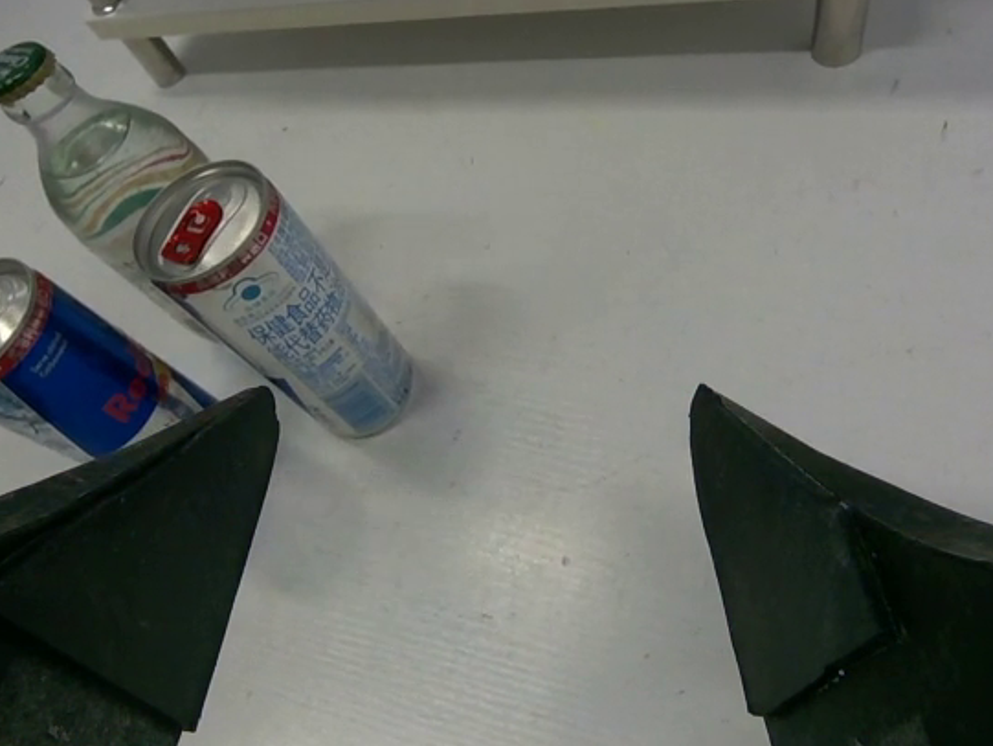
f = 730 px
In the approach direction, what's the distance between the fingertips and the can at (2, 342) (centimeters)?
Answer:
6.4 cm in the pointing direction.
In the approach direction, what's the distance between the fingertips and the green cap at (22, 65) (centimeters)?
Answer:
15.2 cm in the pointing direction.
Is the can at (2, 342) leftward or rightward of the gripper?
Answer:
left
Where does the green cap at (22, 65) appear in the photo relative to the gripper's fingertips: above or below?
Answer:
The green cap at (22, 65) appears above the gripper's fingertips in the photo.
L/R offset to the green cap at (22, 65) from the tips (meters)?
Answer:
Around 0.169 m left.
